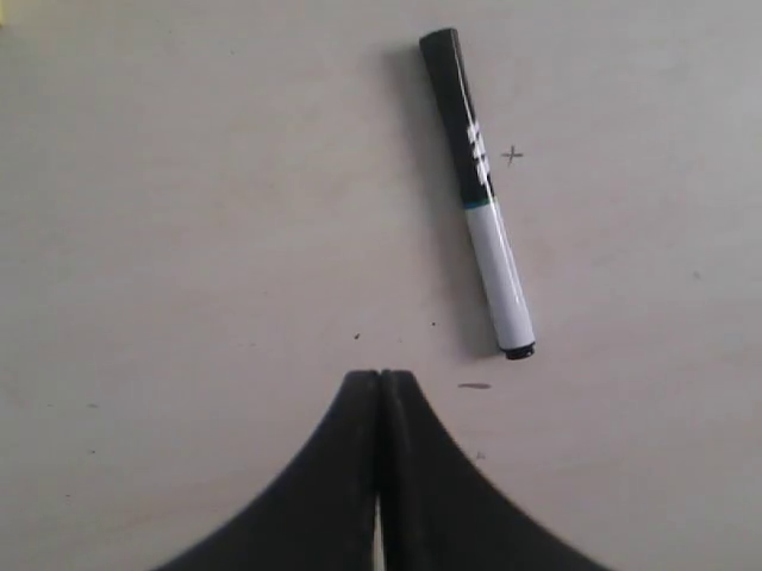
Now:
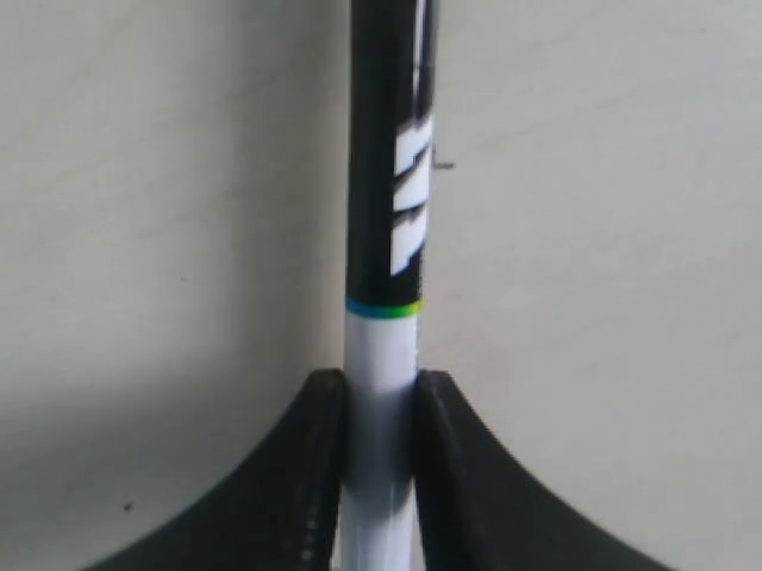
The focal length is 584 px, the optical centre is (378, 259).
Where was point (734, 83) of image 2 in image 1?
[650, 117]
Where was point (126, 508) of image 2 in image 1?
[357, 338]
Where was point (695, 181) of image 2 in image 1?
[638, 163]
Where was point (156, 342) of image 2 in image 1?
[381, 242]
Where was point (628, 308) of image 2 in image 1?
[612, 229]
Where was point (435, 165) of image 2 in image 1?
[515, 154]
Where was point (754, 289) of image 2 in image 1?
[675, 220]
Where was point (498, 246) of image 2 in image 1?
[546, 195]
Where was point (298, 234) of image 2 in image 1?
[451, 187]
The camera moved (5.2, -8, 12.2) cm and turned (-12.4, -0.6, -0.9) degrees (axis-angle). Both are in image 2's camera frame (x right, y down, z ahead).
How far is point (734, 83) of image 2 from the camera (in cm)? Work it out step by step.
In image 1: (650, 117)
Lens distortion: small
Without the rotation = (650, 117) rotated by (12.4, 0.6, 0.9) degrees = (683, -23)
Shift in y = -23 - 83 = -106 px
Pixels from centre = -23 - 259 = -282 px
Depth = (focal length · move down - pixels from centre · move ahead) / shift = (584 · (-8) - (-282) · 12.2) / (-106) = (-4672 - (-3440.4)) / (-106) = -1231.6 / (-106) = 11.6 cm
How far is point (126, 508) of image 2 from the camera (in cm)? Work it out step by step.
In image 1: (357, 338)
Lens distortion: small
Without the rotation = (357, 338) rotated by (12.4, 0.6, 0.9) degrees = (363, 211)
Shift in y = 211 - 508 = -297 px
Pixels from centre = 211 - 259 = -48 px
Depth = (focal length · move down - pixels from centre · move ahead) / shift = (584 · (-8) - (-48) · 12.2) / (-297) = (-4672 - (-585.6)) / (-297) = -4086.4 / (-297) = 13.8 cm
